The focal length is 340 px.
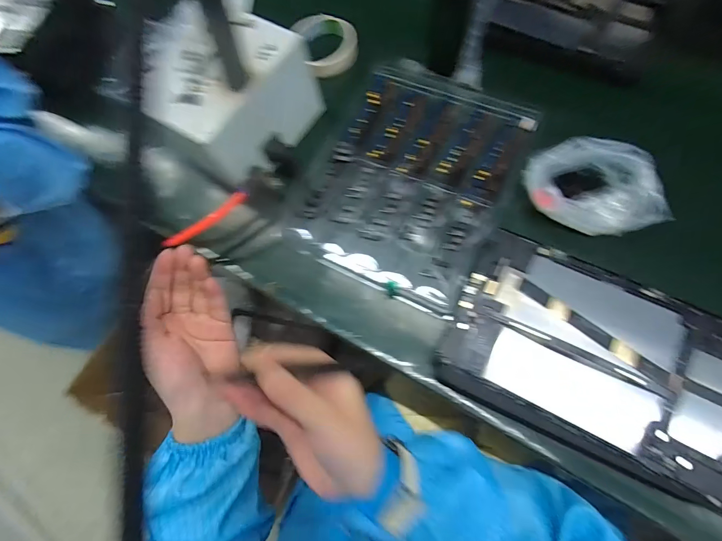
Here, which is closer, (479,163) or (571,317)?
(571,317)

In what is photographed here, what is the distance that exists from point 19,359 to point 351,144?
164.5 cm

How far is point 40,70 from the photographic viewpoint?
18.54 inches

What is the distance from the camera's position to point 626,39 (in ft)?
1.41

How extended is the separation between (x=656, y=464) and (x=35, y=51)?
840mm

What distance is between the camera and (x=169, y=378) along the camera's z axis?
241mm

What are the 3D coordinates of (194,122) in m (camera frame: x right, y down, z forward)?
(-0.164, -0.146, 0.335)

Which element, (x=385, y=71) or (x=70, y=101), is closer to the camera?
(x=385, y=71)

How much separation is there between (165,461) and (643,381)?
39.1 cm

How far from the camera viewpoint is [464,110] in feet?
1.37

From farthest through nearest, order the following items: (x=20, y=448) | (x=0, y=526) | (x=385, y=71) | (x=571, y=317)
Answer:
(x=20, y=448) → (x=0, y=526) → (x=385, y=71) → (x=571, y=317)

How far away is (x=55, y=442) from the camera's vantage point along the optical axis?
1.42m

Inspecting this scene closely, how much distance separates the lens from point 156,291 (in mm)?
263

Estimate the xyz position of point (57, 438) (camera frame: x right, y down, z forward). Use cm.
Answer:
(-127.8, 71.1, 142.8)

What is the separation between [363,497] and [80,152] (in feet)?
1.78

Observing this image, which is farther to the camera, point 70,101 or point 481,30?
point 70,101

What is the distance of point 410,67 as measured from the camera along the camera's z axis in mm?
437

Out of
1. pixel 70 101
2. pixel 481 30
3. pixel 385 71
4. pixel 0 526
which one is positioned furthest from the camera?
pixel 0 526

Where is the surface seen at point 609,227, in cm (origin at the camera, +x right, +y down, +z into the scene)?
(24.5, -4.3, 33.4)

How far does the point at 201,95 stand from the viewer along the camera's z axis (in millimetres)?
351

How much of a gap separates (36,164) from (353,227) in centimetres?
38.7

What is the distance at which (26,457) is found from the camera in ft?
4.36

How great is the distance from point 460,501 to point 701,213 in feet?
1.84
